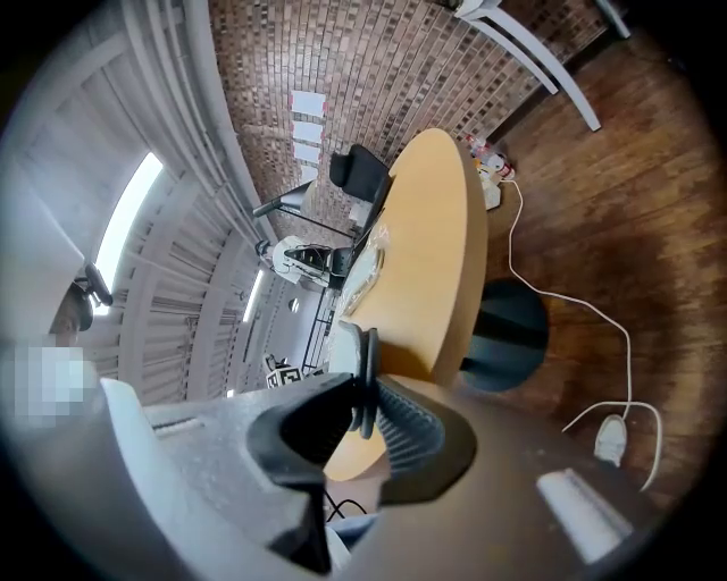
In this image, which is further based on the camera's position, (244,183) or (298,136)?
(244,183)

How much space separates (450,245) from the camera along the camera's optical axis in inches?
4.96

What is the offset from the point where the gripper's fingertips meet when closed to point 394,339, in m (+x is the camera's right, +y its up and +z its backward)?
(0.038, 0.002, -0.065)

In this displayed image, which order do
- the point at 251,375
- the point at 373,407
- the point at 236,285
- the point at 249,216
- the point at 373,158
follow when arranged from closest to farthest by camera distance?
1. the point at 373,407
2. the point at 373,158
3. the point at 249,216
4. the point at 236,285
5. the point at 251,375

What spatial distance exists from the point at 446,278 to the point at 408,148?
0.459m

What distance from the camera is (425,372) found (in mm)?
109

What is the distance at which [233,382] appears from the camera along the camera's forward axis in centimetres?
375.5

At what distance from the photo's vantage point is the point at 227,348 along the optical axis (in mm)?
3634

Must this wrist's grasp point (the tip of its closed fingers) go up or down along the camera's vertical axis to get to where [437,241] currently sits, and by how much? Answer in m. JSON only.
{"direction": "up", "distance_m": 0.098}

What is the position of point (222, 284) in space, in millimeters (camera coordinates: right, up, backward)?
(-2618, 107, -2620)

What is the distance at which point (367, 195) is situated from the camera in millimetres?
1457

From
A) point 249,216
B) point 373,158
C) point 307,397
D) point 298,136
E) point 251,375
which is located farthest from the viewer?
point 251,375

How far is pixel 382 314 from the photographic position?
0.752ft

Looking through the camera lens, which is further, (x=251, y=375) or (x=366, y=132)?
(x=251, y=375)

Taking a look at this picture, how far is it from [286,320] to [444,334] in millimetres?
5004

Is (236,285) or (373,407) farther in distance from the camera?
(236,285)

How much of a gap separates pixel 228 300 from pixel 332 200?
3.223 meters

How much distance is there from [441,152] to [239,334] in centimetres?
536.7

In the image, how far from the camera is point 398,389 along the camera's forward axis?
0.085 meters

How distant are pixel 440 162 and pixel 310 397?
0.264 meters

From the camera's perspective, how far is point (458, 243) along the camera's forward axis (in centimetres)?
11.7

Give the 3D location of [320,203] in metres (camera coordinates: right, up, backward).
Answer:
(-0.648, 1.278, -2.337)

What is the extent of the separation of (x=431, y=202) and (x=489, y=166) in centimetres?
122.5

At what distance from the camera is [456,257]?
0.116 metres

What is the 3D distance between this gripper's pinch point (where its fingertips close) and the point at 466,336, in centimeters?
7.8

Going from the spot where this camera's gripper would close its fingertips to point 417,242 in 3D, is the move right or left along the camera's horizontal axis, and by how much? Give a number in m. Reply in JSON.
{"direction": "right", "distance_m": 0.067}

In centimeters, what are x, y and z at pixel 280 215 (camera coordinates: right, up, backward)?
(-156.0, 138.4, -282.7)
